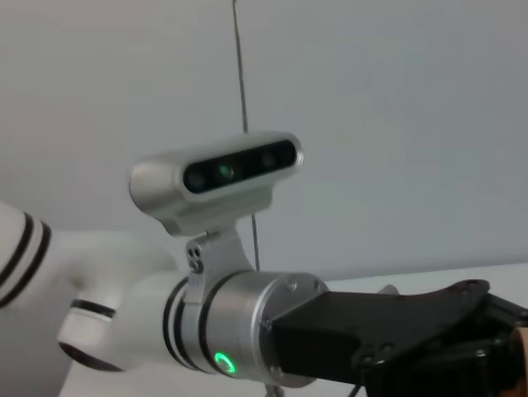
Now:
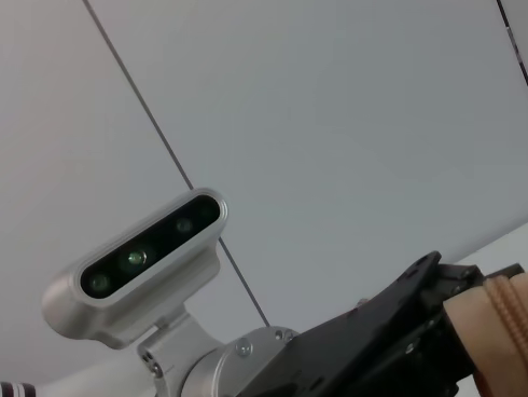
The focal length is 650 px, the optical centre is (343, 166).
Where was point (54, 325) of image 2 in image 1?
[135, 192]
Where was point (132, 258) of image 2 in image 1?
[222, 169]
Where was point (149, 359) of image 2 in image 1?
[194, 255]
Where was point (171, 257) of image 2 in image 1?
[252, 180]
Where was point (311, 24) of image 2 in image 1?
[417, 4]
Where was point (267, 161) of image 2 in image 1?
[322, 110]
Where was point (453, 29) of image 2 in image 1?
out of view
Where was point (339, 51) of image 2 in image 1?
[430, 39]
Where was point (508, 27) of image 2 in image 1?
out of view
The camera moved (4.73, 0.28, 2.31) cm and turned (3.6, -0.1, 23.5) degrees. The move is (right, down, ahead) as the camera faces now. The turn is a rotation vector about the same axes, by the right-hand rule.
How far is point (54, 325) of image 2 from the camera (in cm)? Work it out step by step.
In image 1: (135, 192)
Lens distortion: small
With the camera's turn undone = (135, 192) rotated by (-3.6, 0.1, -23.5) degrees = (171, 313)
Disparity in x = 171 − 54 = 117 px
Pixels from centre = 171 − 343 = -172 px
Depth = (focal length × move right − pixels from centre × move ahead) ÷ disparity = (650 × 4.73 − (-172) × 2.31) ÷ 117 = (3074.5 − (-397.32)) ÷ 117 = 3471.82 ÷ 117 = 29.7 cm
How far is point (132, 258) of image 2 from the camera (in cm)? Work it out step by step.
In image 1: (222, 169)
Lens distortion: small
With the camera's turn undone = (222, 169) rotated by (-3.6, 0.1, -23.5) degrees = (242, 257)
Disparity in x = 242 − 132 = 110 px
Pixels from centre = 242 − 343 = -101 px
Depth = (focal length × move right − pixels from centre × move ahead) ÷ disparity = (650 × 4.73 − (-101) × 2.31) ÷ 110 = (3074.5 − (-233.31)) ÷ 110 = 3307.81 ÷ 110 = 30.1 cm
